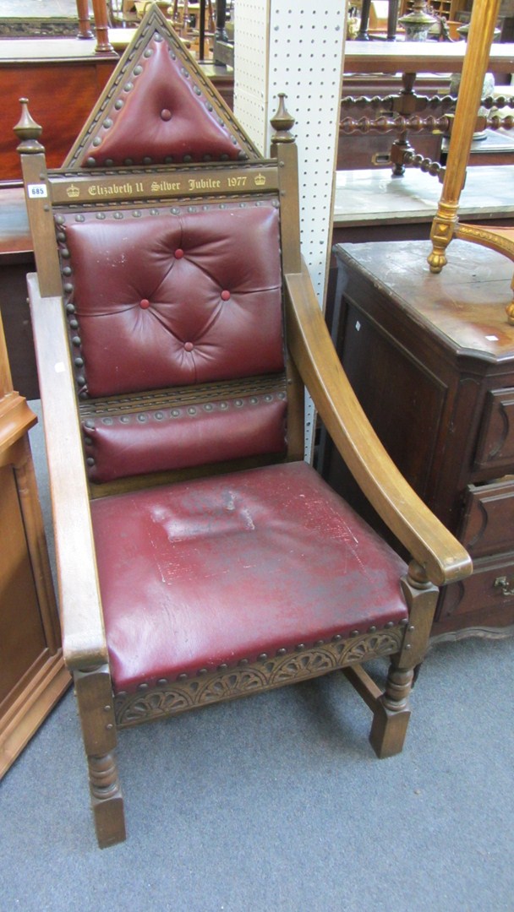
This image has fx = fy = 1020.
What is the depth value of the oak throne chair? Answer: About 6.9 feet.
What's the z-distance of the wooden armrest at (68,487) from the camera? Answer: About 5.8 feet.
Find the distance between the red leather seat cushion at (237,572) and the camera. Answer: About 6.1 feet.
